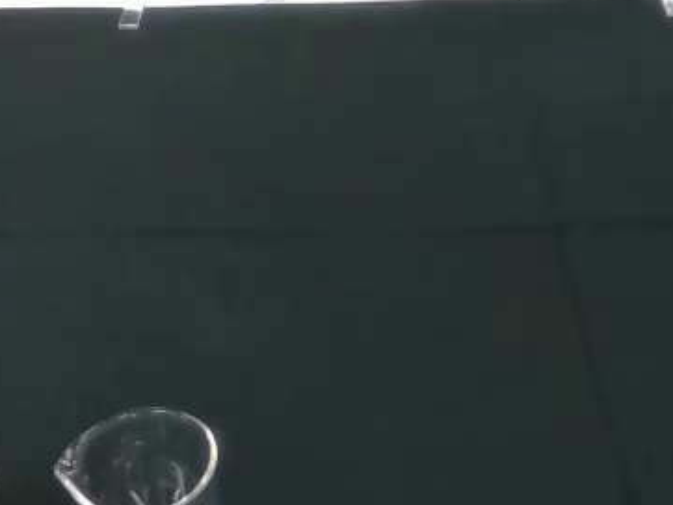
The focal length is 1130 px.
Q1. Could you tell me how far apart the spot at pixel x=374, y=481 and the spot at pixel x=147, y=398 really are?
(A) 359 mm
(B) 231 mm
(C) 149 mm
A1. C

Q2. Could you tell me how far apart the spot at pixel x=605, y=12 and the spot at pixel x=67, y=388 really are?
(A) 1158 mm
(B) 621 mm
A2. B

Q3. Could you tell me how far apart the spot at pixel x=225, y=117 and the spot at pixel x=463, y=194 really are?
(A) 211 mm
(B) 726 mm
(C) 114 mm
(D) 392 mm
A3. A

